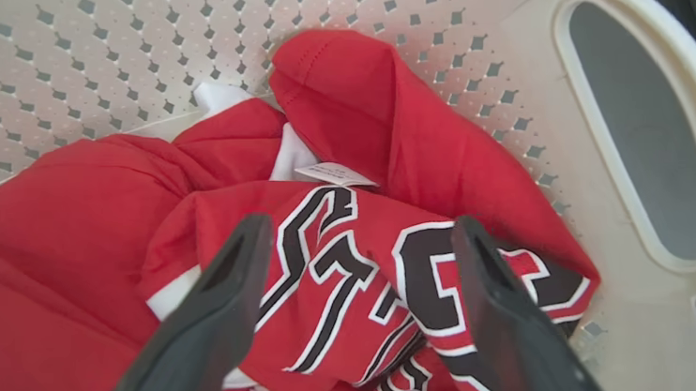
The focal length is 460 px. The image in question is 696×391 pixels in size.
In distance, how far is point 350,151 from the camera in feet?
0.686

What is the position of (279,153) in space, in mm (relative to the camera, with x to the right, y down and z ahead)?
(-32, -20, 214)

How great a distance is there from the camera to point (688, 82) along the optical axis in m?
0.129

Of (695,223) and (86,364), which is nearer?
(86,364)

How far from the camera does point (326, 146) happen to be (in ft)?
0.704

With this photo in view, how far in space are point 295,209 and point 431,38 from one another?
92 millimetres

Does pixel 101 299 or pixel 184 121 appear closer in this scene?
pixel 101 299

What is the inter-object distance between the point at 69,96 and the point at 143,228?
0.059 meters

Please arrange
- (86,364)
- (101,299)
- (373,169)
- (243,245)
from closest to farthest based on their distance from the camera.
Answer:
(243,245), (86,364), (101,299), (373,169)

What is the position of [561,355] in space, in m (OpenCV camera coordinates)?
(0.036, 0.027, 0.073)

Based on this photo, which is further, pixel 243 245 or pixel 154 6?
pixel 154 6

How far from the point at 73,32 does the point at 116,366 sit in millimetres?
111

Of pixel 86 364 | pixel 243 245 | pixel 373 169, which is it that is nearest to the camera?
pixel 243 245

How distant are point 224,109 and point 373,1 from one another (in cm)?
8.9

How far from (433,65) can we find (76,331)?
17.4 centimetres

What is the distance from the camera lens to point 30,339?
0.139m

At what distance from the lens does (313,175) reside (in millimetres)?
192

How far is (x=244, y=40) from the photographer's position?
195 mm

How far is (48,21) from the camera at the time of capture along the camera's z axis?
139 mm

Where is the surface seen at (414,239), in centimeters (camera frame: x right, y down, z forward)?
(2.5, 1.7, 16.8)

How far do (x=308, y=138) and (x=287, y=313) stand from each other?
0.285 ft

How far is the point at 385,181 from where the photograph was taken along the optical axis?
0.200 meters

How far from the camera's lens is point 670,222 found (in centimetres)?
34.7
